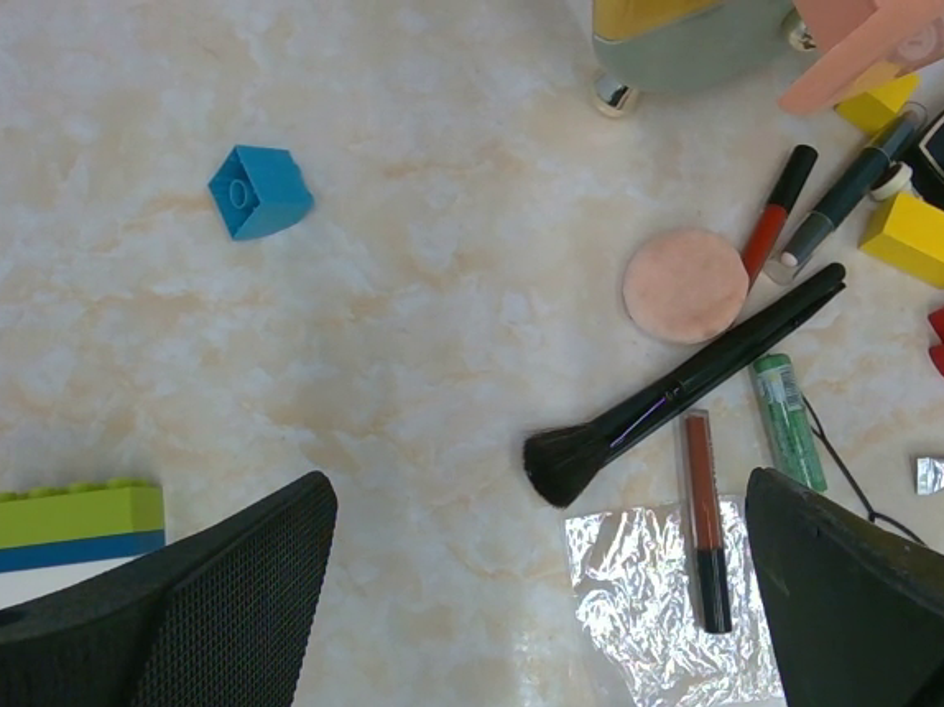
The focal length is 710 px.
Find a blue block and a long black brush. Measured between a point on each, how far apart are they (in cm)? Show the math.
Blue block: pixel (259, 189), depth ~ 31.8 cm
Long black brush: pixel (569, 452), depth ~ 32.7 cm
Difference across the image ~ 18.3 cm
Depth difference = 32.7 - 31.8 = 0.9 cm
Total distance = sqrt(difference across the image**2 + depth difference**2) = sqrt(18.3**2 + 0.9**2) = 18.3 cm
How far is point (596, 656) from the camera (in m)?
0.33
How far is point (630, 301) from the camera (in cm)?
34.7
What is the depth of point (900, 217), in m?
0.35
